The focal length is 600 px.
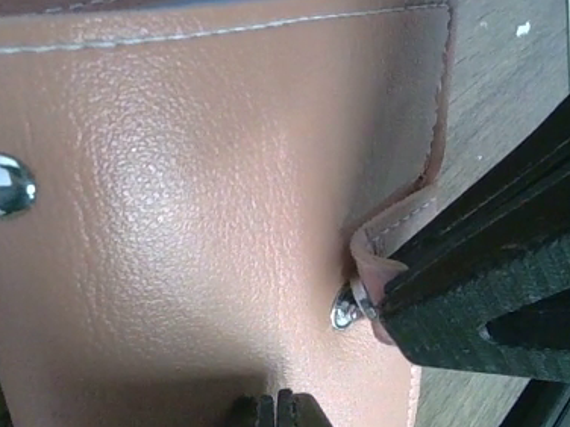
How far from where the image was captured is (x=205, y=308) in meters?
0.08

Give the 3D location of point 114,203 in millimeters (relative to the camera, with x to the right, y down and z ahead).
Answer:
(-19, -1, 64)

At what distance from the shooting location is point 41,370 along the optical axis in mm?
70

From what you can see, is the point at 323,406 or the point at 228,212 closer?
the point at 228,212

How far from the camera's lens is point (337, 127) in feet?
0.28

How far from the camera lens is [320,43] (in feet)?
0.26

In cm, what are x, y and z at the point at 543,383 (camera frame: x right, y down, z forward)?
(12.8, 8.4, 29.5)

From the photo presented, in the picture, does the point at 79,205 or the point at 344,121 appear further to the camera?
the point at 344,121

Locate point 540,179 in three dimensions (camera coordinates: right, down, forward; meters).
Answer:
(0.033, -0.004, 0.078)

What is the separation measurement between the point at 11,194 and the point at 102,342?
0.02 m

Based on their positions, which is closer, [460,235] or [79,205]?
[79,205]

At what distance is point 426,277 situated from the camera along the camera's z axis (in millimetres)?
90

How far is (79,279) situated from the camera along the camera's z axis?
6.6cm

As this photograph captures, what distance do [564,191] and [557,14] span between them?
0.448 ft

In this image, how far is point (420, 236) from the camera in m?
0.09

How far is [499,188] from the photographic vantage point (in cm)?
8.2

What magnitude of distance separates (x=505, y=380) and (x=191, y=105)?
0.685 ft

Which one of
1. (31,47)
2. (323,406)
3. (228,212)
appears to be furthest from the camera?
(323,406)

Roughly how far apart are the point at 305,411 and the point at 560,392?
26.3cm

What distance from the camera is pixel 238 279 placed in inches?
3.16

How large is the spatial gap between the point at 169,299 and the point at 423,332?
1.68 inches

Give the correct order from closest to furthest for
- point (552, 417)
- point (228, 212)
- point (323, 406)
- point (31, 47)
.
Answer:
1. point (31, 47)
2. point (228, 212)
3. point (323, 406)
4. point (552, 417)

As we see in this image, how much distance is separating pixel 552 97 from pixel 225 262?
0.16m
